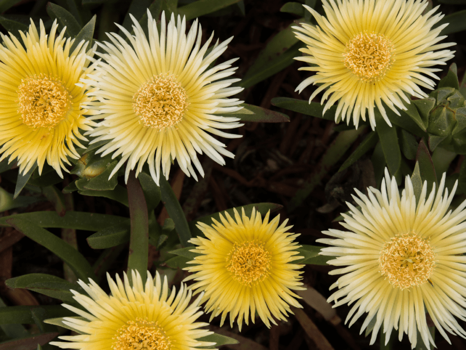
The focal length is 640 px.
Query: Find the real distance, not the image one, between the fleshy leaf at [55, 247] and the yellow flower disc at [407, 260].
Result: My estimate is 184 mm.
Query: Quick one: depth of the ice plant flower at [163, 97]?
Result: Close to 324 mm.
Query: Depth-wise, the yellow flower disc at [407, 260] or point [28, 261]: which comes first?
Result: the yellow flower disc at [407, 260]
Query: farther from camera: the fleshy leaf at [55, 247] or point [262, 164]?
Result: The farther one is point [262, 164].
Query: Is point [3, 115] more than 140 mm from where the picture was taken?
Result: Yes
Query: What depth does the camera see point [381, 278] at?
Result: Close to 326 mm.
